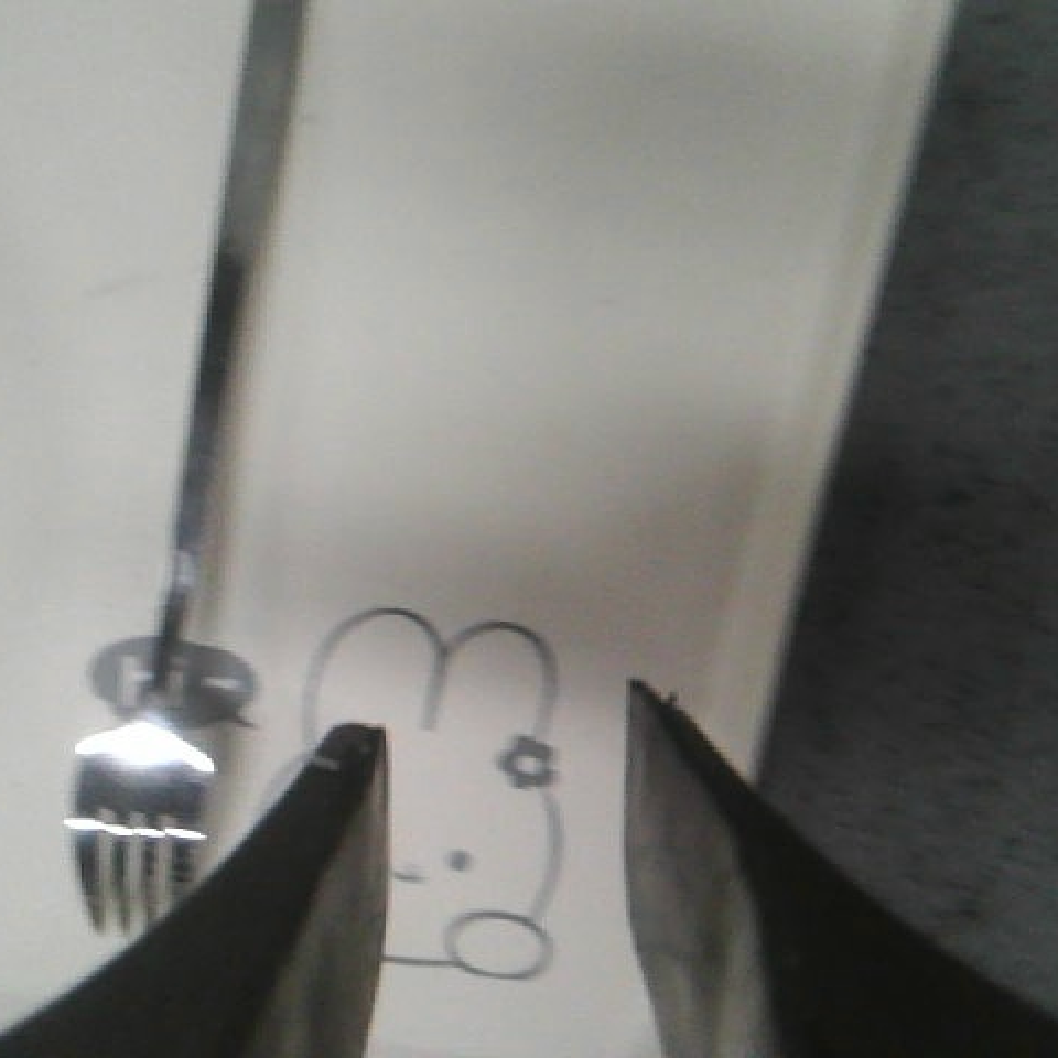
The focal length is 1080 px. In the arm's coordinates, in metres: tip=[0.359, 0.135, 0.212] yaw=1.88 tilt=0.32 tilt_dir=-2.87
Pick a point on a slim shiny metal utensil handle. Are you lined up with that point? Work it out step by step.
Slim shiny metal utensil handle: at (267, 122)
Spot straight below the gripper: (511, 648)
Gap right in the image: about -0.041 m
Gap up in the image: about 0.100 m
Image right, in the arm's axes = (cos(yaw), sin(yaw)) = (cos(1.88), sin(1.88)) = (-0.304, 0.953)
Image up, in the arm's axes = (-sin(yaw), cos(yaw)) = (-0.953, -0.304)
Move = gap right * image right + gap up * image up = -0.041 * (-0.304, 0.953) + 0.100 * (-0.953, -0.304) = (-0.083, -0.069) m
New position = tip + move = (0.359, 0.135) + (-0.083, -0.069) = (0.276, 0.066) m
Length of the move = sqrt((-0.083)^2 + (-0.069)^2) = 0.108 m
Lined up (within 0.02 m)? 0.108 >= 0.02, so no
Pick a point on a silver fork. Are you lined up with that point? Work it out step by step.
Silver fork: at (144, 781)
Spot straight below the gripper: (511, 648)
Gap right in the image: about -0.071 m
Gap up in the image: about -0.023 m
Image right, in the arm's axes = (cos(yaw), sin(yaw)) = (cos(1.88), sin(1.88)) = (-0.304, 0.953)
Image up, in the arm's axes = (-sin(yaw), cos(yaw)) = (-0.953, -0.304)
Move = gap right * image right + gap up * image up = -0.071 * (-0.304, 0.953) + (-0.023) * (-0.953, -0.304) = (0.044, -0.061) m
New position = tip + move = (0.359, 0.135) + (0.044, -0.061) = (0.403, 0.074) m
Length of the move = sqrt(0.044^2 + (-0.061)^2) = 0.075 m
Lined up (within 0.02 m)? 0.075 >= 0.02, so no
